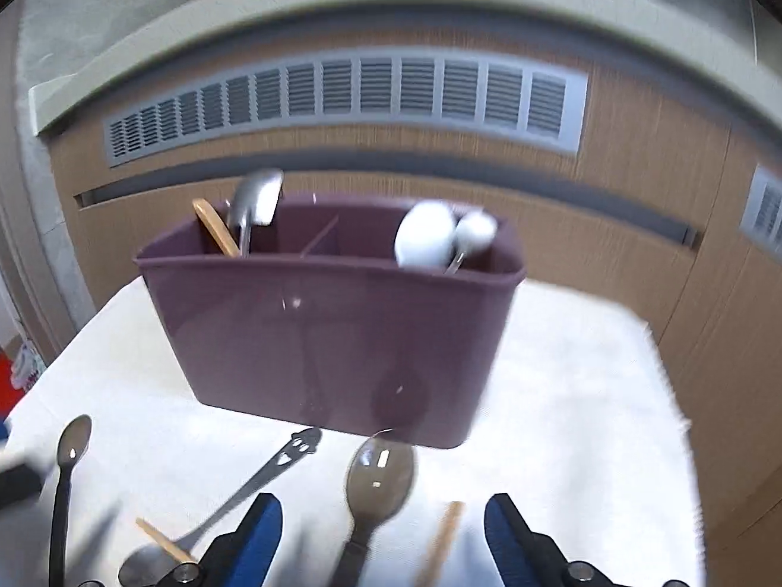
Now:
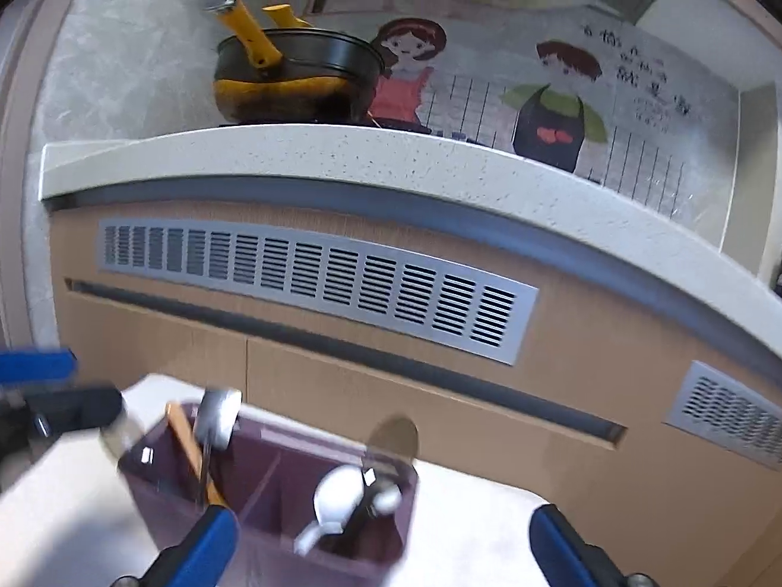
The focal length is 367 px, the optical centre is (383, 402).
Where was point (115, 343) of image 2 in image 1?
[136, 235]
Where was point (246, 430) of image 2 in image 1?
[293, 200]
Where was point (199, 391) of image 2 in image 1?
hidden
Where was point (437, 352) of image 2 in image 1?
[492, 148]
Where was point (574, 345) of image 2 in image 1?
[635, 136]
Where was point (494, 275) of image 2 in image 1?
[539, 66]
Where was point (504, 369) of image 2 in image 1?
[567, 162]
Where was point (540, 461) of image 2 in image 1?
[620, 268]
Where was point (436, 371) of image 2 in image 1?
[495, 171]
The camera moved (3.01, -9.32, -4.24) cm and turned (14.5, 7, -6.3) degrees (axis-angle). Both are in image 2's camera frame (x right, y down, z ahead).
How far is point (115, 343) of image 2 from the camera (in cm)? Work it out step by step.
In image 1: (136, 235)
Lens distortion: too large to triangulate
Depth by eye: about 47.1 cm
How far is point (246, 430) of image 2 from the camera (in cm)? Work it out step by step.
In image 1: (293, 200)
Lens distortion: too large to triangulate
Depth by eye: about 24.6 cm
